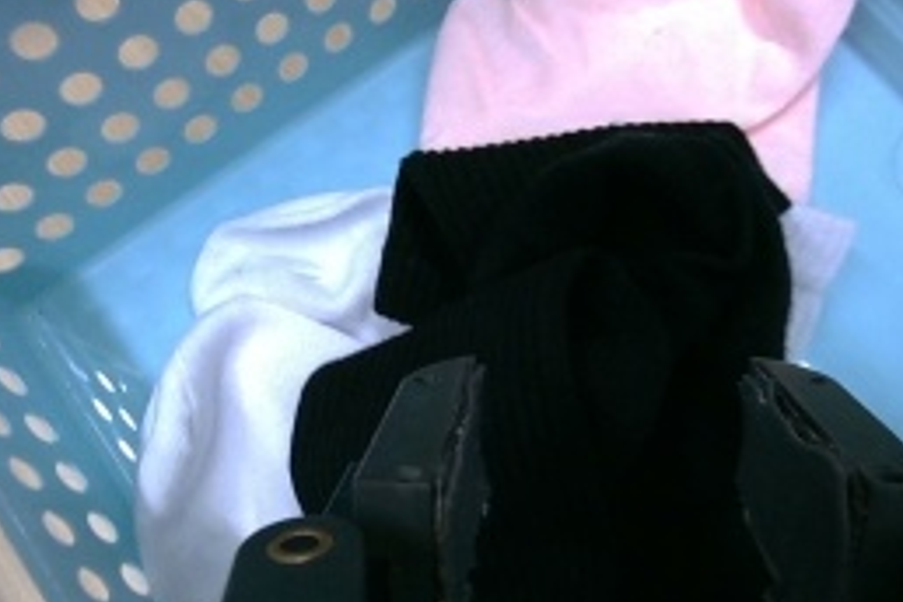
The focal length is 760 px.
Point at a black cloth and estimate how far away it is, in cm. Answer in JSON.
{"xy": [586, 257], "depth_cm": 15.0}
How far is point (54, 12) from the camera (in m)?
0.152
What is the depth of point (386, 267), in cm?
18.9
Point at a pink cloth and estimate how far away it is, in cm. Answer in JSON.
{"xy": [635, 36], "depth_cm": 22.2}
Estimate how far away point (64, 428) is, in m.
0.192
